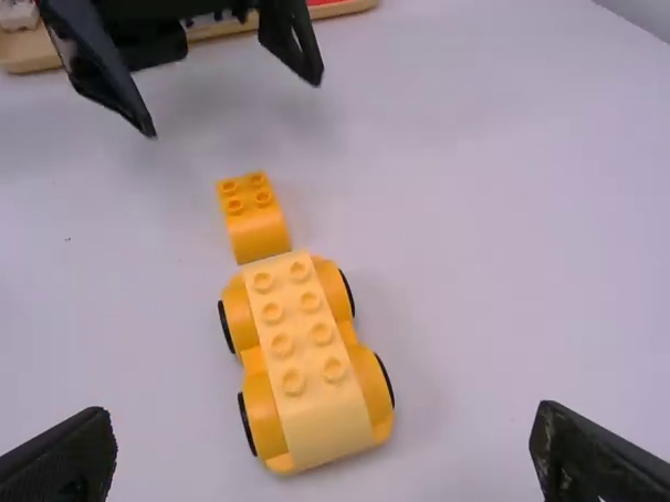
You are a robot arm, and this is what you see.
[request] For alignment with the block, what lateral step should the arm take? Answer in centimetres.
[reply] 3.7 centimetres to the left
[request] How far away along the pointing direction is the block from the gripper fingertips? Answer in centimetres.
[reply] 15.7 centimetres
